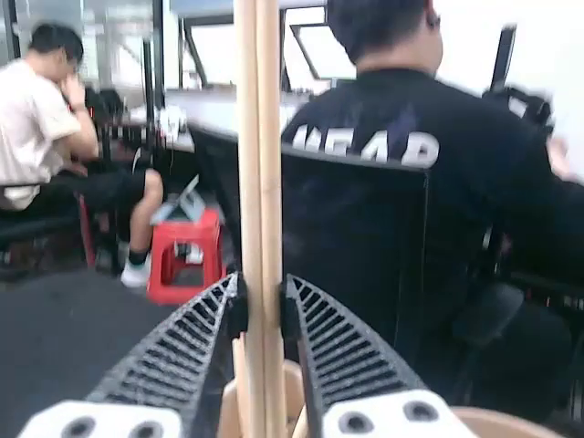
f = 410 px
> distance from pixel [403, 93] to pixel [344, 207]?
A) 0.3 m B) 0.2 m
B
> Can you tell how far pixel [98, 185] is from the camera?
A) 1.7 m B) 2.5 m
A
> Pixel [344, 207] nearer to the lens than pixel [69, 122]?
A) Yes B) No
A
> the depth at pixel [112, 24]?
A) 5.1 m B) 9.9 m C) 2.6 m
C
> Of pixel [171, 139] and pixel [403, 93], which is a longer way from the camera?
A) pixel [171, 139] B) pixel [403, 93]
A
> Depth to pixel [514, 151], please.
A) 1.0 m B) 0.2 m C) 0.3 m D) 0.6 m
D
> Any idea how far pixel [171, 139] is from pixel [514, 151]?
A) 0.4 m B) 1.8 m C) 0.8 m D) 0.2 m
B
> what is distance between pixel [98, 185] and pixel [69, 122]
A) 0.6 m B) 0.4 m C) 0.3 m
C
